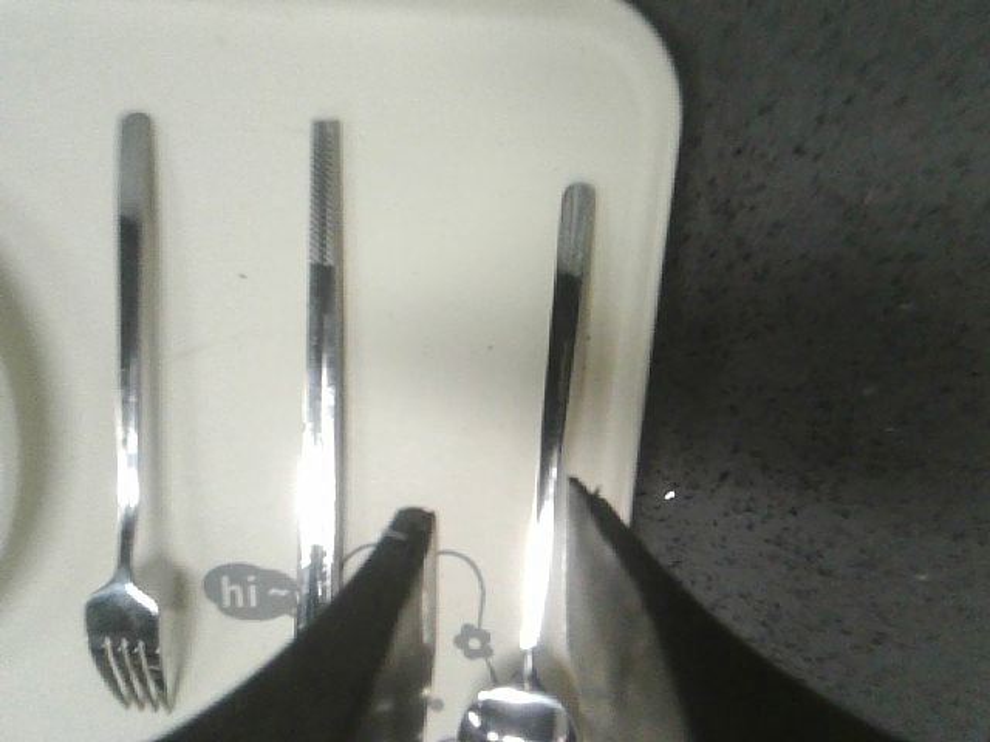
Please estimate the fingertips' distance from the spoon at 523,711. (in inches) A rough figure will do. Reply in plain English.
Around 5 inches to the spoon at 523,711.
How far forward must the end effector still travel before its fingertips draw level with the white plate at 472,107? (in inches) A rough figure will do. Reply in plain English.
5 inches along the approach axis.
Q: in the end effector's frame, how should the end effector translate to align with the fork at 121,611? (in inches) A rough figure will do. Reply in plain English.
It needs 4 inches left and 3 inches down.
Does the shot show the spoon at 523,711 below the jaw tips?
Yes.
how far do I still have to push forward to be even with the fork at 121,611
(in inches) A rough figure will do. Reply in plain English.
3 inches forward.
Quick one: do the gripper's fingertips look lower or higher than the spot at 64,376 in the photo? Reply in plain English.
The gripper's fingertips are lower in the photo.
